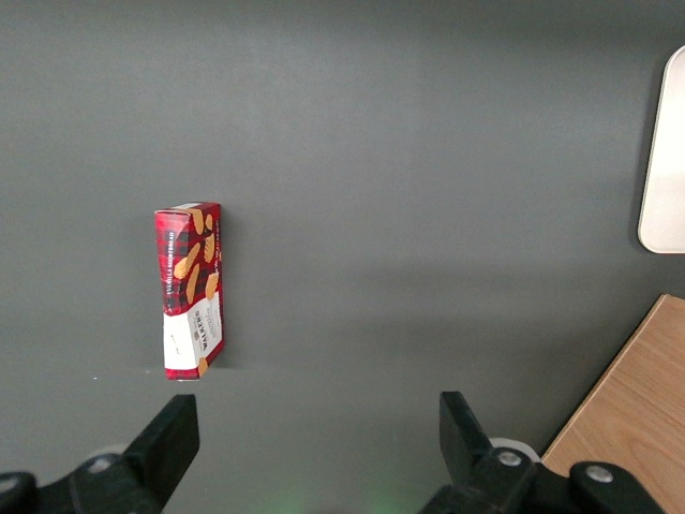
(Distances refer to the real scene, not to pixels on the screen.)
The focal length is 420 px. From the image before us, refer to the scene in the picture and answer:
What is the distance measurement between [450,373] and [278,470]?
29.9 cm

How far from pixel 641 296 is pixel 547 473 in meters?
0.592

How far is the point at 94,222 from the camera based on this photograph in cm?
53.1

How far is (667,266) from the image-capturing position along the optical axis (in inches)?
22.08

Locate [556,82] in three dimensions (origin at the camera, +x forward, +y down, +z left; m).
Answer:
(0.503, -0.212, -0.260)

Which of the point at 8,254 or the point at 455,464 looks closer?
the point at 455,464

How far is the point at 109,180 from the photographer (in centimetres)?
52.1

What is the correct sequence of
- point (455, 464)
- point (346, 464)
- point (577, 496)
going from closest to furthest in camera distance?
1. point (577, 496)
2. point (455, 464)
3. point (346, 464)

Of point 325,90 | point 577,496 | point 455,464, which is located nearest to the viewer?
point 577,496

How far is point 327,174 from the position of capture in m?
0.525

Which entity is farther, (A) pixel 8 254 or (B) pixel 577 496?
(A) pixel 8 254

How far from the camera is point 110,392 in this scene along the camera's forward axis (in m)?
0.585

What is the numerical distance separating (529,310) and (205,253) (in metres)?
0.433

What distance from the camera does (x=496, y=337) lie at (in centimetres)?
57.8

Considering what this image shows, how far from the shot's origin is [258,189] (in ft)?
1.730

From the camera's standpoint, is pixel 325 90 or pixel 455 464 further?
pixel 325 90

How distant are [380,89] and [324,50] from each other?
0.079m

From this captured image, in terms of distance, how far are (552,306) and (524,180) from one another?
0.587 feet

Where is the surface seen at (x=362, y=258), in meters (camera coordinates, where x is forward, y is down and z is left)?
(0.550, 0.002, -0.027)

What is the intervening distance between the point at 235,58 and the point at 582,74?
41.8 centimetres

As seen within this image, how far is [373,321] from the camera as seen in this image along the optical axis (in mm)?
570

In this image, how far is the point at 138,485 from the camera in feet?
0.287

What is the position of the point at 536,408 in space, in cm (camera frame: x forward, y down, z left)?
(60.6, 22.4, -28.7)
